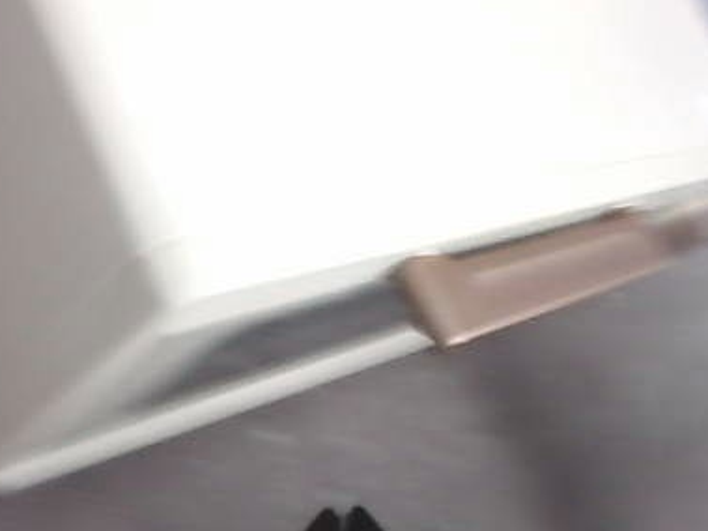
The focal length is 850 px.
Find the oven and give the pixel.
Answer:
(352, 83)

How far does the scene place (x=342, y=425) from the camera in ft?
1.469

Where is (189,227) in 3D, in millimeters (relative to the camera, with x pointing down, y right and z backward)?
(-8, -33, -170)

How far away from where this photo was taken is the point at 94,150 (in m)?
0.170

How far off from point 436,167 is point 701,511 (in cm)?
49.0

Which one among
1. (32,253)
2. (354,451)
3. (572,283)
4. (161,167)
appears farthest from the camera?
(354,451)

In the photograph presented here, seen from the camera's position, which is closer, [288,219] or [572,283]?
[288,219]

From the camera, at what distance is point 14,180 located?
19.5 cm

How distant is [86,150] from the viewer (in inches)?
6.73

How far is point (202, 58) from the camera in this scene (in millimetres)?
191

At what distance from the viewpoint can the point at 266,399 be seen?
39.8 cm

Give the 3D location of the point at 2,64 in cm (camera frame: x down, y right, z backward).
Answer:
(-4.3, -7.6, -18.7)

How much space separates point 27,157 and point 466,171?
0.367 feet

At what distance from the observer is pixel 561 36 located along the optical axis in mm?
296

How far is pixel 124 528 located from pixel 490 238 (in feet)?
0.678

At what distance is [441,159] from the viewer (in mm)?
229

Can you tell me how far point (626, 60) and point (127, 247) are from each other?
0.222 meters

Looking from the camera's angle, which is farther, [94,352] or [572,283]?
[572,283]
